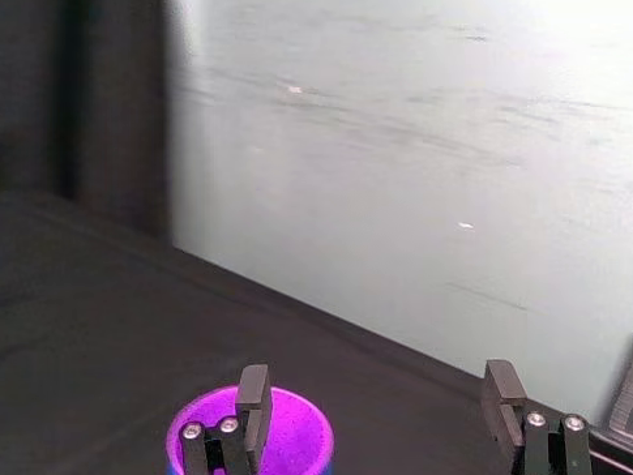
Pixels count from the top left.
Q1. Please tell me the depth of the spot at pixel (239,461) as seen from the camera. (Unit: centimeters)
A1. about 14.6 cm

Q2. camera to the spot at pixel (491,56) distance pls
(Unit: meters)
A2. about 0.616 m

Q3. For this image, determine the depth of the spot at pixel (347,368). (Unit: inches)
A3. about 17.0 in

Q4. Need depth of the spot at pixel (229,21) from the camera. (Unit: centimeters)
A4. about 87.7 cm

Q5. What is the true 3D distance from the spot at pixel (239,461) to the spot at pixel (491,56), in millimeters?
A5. about 596 mm

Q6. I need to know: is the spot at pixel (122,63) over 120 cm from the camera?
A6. no

